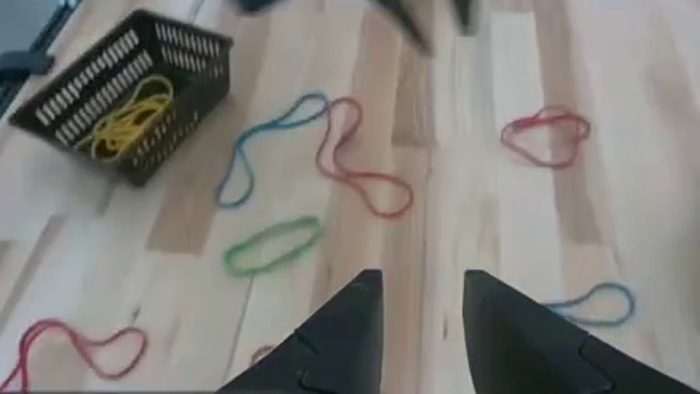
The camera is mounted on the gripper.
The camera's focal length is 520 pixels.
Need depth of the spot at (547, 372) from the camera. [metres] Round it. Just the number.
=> 0.06
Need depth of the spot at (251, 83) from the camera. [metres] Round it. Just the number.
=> 0.49
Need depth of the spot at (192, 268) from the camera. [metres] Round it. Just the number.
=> 0.38
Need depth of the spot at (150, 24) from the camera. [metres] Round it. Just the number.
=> 0.48
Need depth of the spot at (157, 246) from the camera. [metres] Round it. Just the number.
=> 0.40
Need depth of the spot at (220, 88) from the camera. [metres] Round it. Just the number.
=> 0.46
